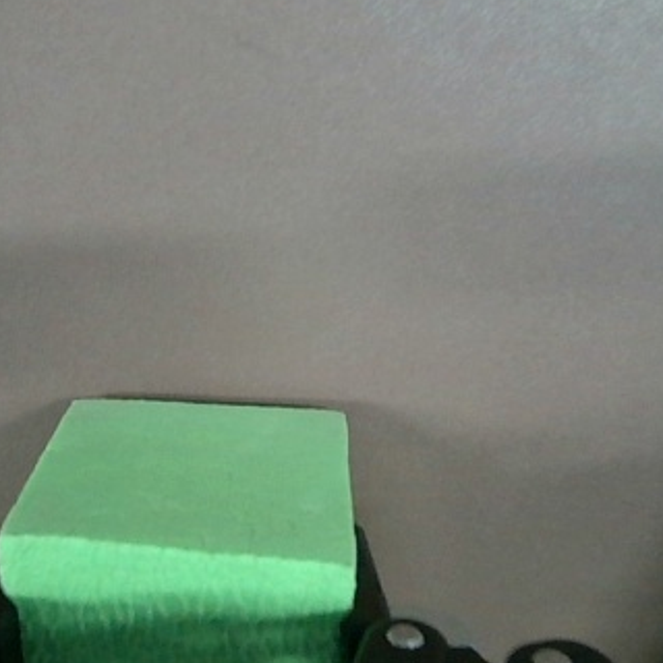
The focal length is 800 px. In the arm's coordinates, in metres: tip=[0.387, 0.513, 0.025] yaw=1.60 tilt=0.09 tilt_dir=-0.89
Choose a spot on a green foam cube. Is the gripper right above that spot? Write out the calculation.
Green foam cube: pixel (181, 599)
Where the gripper would land: (192, 560)
Offset right in the image ≈ 0.003 m
Offset up in the image ≈ 0.015 m, after correcting for the viewing angle (in raw pixels, the point is below the landing spot)
Image right, in the arm's axes = (cos(yaw), sin(yaw)) = (cos(1.60), sin(1.60)) = (-0.029, 1.000)
Image up, in the arm's axes = (-sin(yaw), cos(yaw)) = (-1.000, -0.029)
Move = offset right × image right + offset up × image up = 0.003 × (-0.029, 1.000) + 0.015 × (-1.000, -0.029) = (-0.015, 0.003) m
New position = tip + move = (0.387, 0.513) + (-0.015, 0.003) = (0.372, 0.516) m
Distance to move = √((-0.015)² + 0.003²) = 0.015 m
Lined up (within 0.02 m)? 0.015 < 0.02, so yes
